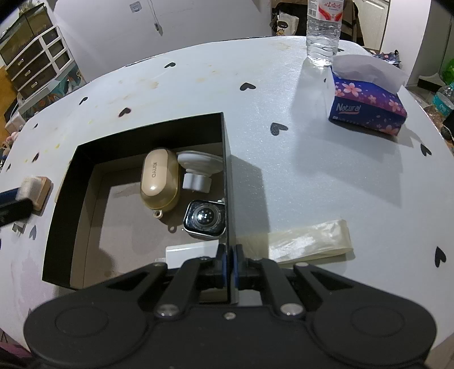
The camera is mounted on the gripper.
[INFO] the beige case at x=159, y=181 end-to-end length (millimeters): 77
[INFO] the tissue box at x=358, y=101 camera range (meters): 0.22
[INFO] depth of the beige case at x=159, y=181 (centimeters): 21
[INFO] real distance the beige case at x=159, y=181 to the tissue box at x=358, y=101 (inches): 10
